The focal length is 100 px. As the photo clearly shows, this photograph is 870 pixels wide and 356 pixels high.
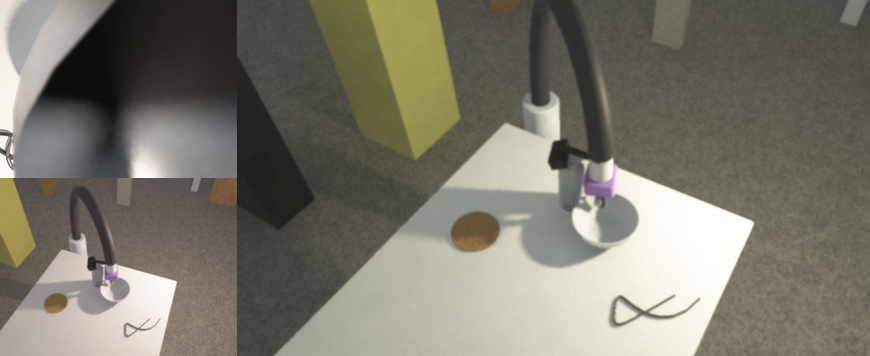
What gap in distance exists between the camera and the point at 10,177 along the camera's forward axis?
21.3 cm

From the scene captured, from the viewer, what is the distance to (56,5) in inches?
4.44

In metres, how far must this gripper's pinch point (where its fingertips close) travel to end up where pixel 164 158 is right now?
0.127

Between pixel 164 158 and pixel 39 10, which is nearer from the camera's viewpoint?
pixel 164 158

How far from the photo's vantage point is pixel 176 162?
0.023 ft

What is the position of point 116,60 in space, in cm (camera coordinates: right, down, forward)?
(0.0, -0.1, 0.5)

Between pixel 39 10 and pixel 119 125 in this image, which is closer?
pixel 119 125

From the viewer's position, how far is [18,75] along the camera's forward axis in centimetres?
14.0

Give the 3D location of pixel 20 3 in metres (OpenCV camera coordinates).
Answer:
(-0.115, -0.101, 0.112)

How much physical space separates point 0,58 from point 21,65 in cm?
2.8

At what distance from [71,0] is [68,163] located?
0.011m

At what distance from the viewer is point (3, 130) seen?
0.171 meters

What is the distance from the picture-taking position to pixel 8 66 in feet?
0.444

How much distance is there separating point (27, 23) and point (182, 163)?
184 millimetres

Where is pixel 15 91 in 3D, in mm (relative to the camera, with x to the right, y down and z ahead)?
(-160, 4, 148)

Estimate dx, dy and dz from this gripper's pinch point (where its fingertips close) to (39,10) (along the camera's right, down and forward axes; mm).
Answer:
(-85, -133, -14)

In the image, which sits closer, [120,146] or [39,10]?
[120,146]

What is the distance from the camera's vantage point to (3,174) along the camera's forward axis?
210mm

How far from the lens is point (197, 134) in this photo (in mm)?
6

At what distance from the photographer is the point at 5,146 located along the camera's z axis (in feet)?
0.603

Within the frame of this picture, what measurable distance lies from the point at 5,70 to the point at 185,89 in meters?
0.215
